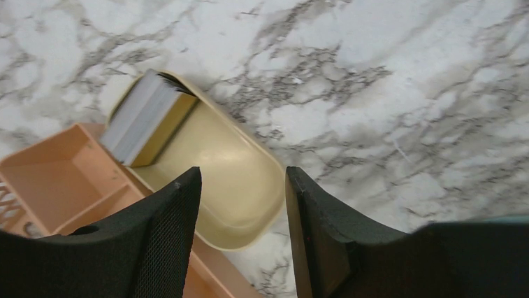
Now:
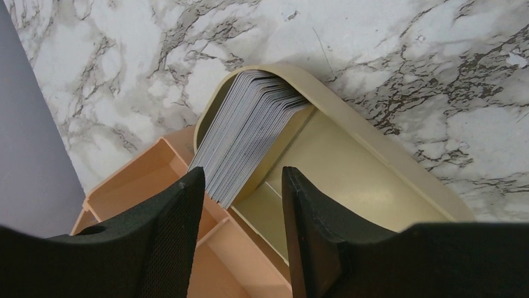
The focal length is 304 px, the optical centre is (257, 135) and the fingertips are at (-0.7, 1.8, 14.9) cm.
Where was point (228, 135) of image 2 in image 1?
[136, 108]
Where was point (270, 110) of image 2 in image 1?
[167, 91]
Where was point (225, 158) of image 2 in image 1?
[133, 124]
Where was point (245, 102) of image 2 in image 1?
[151, 87]
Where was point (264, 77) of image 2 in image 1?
[165, 76]
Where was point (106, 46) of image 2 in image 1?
[24, 60]
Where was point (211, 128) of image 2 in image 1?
[123, 106]
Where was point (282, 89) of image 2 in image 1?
[176, 84]
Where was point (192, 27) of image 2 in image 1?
[110, 52]
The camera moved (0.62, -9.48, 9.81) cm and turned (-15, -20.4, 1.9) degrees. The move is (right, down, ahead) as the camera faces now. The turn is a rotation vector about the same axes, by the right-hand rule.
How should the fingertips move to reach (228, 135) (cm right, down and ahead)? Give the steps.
Match in image 1: (136, 108)
Lens distortion: small
With the camera's turn undone = (136, 108) rotated by (15, 20.4, -1.9) degrees = (245, 31)
Parallax in y = 31 − 135 = -104 px
Pixels from centre = 31 − 135 = -104 px
Depth = (focal length × move down − pixels from centre × move ahead) / parallax = (304 × (-9.48) − (-104) × 9.81) / (-104) = (-2881.92 − (-1020.24)) / (-104) = -1861.68 / (-104) = 17.9 cm
Right of the camera = (x − centre x) × depth / focal length = (228 − 257) × 17.9 / 304 = -1.7 cm
Down from the camera = (y − centre y) × depth / focal length = (135 − 135) × 17.9 / 304 = 0.0 cm
From the fingertips = (right, down, depth) − fingertips = (-1.7, 0.0, 17.9) − (-0.7, 1.8, 14.9) = (-1.0, -1.8, 3.0) cm
Between the fingers? no
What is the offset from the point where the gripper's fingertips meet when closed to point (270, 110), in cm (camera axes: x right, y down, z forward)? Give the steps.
Match in image 1: (167, 91)
Lens distortion: small
With the camera's turn undone = (167, 91) rotated by (15, 20.4, -1.9) degrees = (273, 9)
Parallax in y = 9 − 110 = -101 px
Pixels from centre = 9 − 135 = -126 px
Depth = (focal length × move down − pixels from centre × move ahead) / parallax = (304 × (-9.48) − (-126) × 9.81) / (-101) = (-2881.92 − (-1236.06)) / (-101) = -1645.86 / (-101) = 16.3 cm
Right of the camera = (x − centre x) × depth / focal length = (270 − 257) × 16.3 / 304 = 0.7 cm
Down from the camera = (y − centre y) × depth / focal length = (110 − 135) × 16.3 / 304 = -1.3 cm
From the fingertips = (right, down, depth) − fingertips = (0.7, -1.3, 16.3) − (-0.7, 1.8, 14.9) = (1.4, -3.1, 1.4) cm
Between the fingers? no
